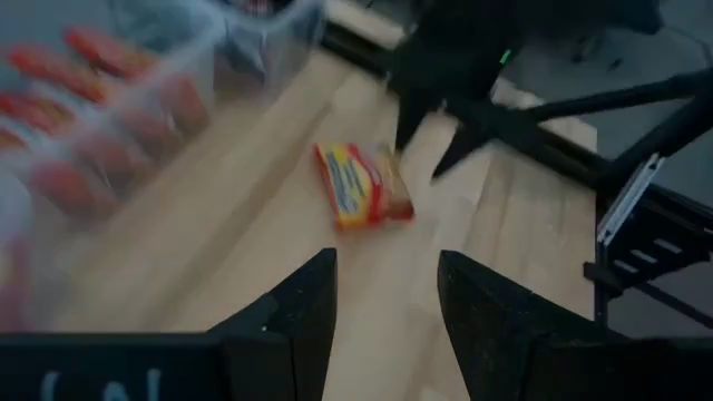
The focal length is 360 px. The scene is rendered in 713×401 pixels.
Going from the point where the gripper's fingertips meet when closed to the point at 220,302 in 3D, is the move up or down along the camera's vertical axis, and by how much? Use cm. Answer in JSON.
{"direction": "down", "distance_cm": 8.2}

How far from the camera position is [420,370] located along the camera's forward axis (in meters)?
0.388

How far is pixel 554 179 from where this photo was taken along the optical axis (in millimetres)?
625

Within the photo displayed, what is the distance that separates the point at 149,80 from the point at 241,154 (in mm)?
165

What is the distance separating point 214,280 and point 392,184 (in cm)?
25.1

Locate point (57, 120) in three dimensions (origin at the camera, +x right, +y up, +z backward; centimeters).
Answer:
(-27.2, 7.5, -32.2)

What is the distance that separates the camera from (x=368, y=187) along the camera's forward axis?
0.473 meters

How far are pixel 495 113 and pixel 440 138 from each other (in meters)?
0.294

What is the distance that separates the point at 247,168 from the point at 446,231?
0.279m

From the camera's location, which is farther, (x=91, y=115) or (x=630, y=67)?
(x=630, y=67)

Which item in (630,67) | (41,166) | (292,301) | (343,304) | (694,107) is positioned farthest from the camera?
(630,67)

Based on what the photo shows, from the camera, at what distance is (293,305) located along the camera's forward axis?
0.069 metres

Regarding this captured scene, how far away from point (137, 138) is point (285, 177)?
173mm

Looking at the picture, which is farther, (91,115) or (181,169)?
(181,169)

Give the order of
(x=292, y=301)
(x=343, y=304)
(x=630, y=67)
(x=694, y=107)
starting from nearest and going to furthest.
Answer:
1. (x=292, y=301)
2. (x=343, y=304)
3. (x=694, y=107)
4. (x=630, y=67)

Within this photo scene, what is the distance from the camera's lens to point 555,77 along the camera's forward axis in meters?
2.600

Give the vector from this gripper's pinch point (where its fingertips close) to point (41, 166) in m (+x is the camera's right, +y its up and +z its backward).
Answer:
(-0.245, 0.047, -0.155)

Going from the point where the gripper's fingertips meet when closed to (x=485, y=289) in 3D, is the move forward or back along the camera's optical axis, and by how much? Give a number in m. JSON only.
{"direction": "back", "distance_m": 0.033}

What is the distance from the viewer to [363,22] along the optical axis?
2.371 feet

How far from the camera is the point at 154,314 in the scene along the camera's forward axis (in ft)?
1.137

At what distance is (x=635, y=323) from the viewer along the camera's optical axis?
166.3cm

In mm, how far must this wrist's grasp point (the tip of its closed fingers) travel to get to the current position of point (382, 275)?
335

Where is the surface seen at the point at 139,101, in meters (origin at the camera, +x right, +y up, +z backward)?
(-0.196, 0.091, -0.321)

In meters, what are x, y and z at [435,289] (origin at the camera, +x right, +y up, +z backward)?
(0.095, -0.106, -0.447)

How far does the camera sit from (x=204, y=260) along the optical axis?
0.388 metres

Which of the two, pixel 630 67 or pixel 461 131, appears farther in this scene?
pixel 630 67

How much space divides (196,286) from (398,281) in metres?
0.226
